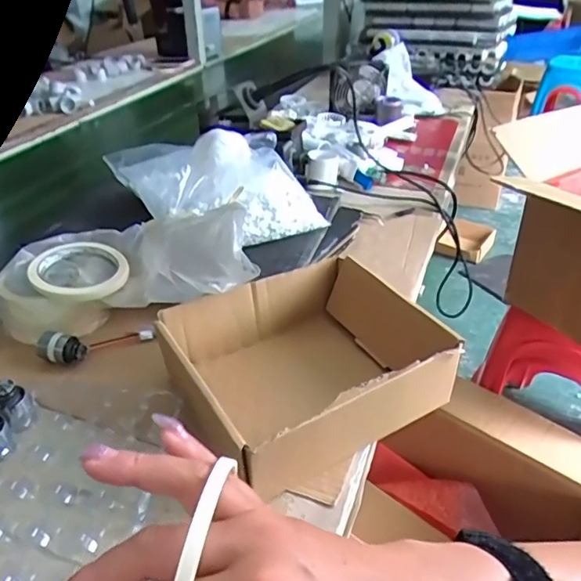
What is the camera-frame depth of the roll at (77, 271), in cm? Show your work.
Edges: (26, 271), (129, 271)
Real size across the line of sight ~ 10.7 cm
Size in pixels = 129 - 26 = 103 px
Focal length ~ 530 px
Distance from the camera = focal length * real size / size in pixels = 530 * 10.7 / 103 = 55.1 cm
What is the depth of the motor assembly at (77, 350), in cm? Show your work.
Edges: (38, 341), (154, 339)
Real size across the line of sight ~ 11.8 cm
Size in pixels = sqrt((154 - 38)**2 + (341 - 339)**2) = 116 px
Distance from the camera = focal length * real size / size in pixels = 530 * 11.8 / 116 = 53.9 cm
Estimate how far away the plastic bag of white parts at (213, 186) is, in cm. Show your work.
Edges: (105, 156), (328, 225)
Real size across the line of sight ~ 28.2 cm
Size in pixels = sqrt((328 - 105)**2 + (225 - 156)**2) = 233 px
Distance from the camera = focal length * real size / size in pixels = 530 * 28.2 / 233 = 64.1 cm
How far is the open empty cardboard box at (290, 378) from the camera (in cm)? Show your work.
Edges: (206, 444), (438, 320)
Real size across the line of sight ~ 23.8 cm
Size in pixels = sqrt((438 - 206)**2 + (444 - 320)**2) = 263 px
Distance from the camera = focal length * real size / size in pixels = 530 * 23.8 / 263 = 48.0 cm
